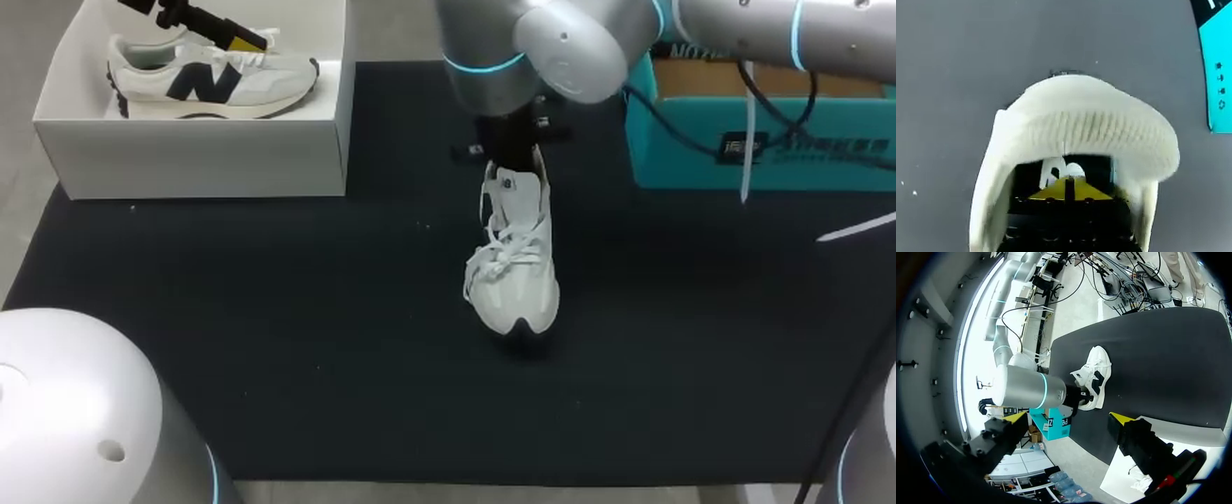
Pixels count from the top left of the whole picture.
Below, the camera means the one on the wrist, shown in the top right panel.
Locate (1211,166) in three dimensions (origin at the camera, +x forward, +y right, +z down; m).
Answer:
(0.183, 0.170, 0.052)

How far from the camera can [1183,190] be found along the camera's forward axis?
0.17 metres

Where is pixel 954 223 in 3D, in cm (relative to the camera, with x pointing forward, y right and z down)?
(13.6, -9.2, 8.4)

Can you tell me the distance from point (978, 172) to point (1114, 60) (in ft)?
0.48

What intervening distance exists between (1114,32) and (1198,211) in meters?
0.22

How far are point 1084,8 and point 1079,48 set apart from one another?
4.4 cm

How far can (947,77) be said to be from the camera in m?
0.14

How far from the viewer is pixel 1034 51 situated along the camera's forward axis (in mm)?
153

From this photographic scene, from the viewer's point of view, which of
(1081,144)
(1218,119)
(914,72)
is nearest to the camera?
(1081,144)

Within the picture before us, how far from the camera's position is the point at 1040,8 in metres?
0.15

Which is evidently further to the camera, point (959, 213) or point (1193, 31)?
point (1193, 31)

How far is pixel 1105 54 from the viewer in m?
0.16

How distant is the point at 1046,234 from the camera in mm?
71

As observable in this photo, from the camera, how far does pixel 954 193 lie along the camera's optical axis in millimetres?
138

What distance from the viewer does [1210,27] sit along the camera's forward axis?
0.16 meters

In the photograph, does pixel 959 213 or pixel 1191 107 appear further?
pixel 1191 107

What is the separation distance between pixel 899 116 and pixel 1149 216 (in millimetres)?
195
